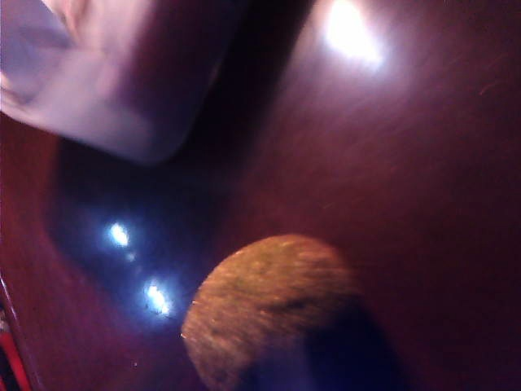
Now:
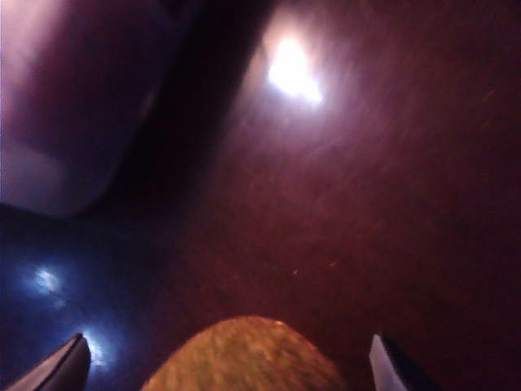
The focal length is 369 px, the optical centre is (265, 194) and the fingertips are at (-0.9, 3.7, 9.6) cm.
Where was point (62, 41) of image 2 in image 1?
[154, 30]
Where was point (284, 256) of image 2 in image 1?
[319, 194]
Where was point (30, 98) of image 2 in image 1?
[132, 75]
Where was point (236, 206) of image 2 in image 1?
[284, 155]
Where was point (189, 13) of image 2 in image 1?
out of view
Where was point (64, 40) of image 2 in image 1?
[156, 29]
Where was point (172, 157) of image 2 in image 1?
[234, 116]
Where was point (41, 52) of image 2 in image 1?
[139, 40]
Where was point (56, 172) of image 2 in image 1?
[147, 129]
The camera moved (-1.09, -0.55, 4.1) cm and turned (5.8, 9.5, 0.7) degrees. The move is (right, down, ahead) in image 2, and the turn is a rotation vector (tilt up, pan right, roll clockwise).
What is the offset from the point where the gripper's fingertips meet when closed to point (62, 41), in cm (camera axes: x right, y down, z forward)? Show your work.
Same point in image 1: (154, 30)
Lens distortion: small
Without the rotation = (154, 30) rotated by (-5.8, -9.5, -0.7) degrees = (87, 66)
Parallax in x = 87 - 62 = 25 px
Pixels from centre = 87 - 265 = -178 px
Depth = (focal length · move right - pixels from centre · move ahead) / parallax = (369 · (-1.09) - (-178) · 4.1) / 25 = (-402.21 - (-729.8)) / 25 = 327.59 / 25 = 13.1 cm
Right of the camera = (x - centre x) · depth / focal length = (62 - 265) · 13.1 / 369 = -7.2 cm
Down from the camera = (y - centre y) · depth / focal length = (41 - 194) · 13.1 / 369 = -5.4 cm
From the fingertips = (right, down, depth) - fingertips = (-7.2, -5.4, 13.1) - (-0.9, 3.7, 9.6) = (-6.3, -9.1, 3.5) cm
Would the fingertips close on that exact spot? no
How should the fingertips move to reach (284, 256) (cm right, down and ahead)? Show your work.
Same point in image 1: (319, 194)
Lens distortion: small
Without the rotation = (319, 194) rotated by (-5.8, -9.5, -0.7) degrees = (258, 231)
Parallax in x = 258 - 284 = -26 px
Pixels from centre = 258 - 265 = -7 px
Depth = (focal length · move right - pixels from centre · move ahead) / parallax = (369 · (-1.09) - (-7) · 4.1) / (-26) = (-402.21 - (-28.7)) / (-26) = -373.51 / (-26) = 14.4 cm
Right of the camera = (x - centre x) · depth / focal length = (284 - 265) · 14.4 / 369 = 0.7 cm
Down from the camera = (y - centre y) · depth / focal length = (256 - 194) · 14.4 / 369 = 2.4 cm
From the fingertips = (right, down, depth) - fingertips = (0.7, 2.4, 14.4) - (-0.9, 3.7, 9.6) = (1.6, -1.3, 4.8) cm
Would the fingertips close on that exact spot? no
